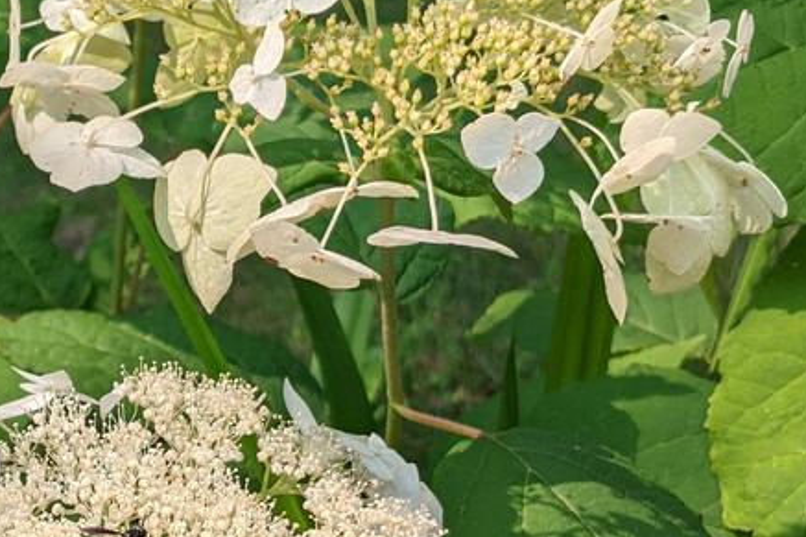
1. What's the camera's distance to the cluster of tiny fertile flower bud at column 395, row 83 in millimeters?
448 millimetres.
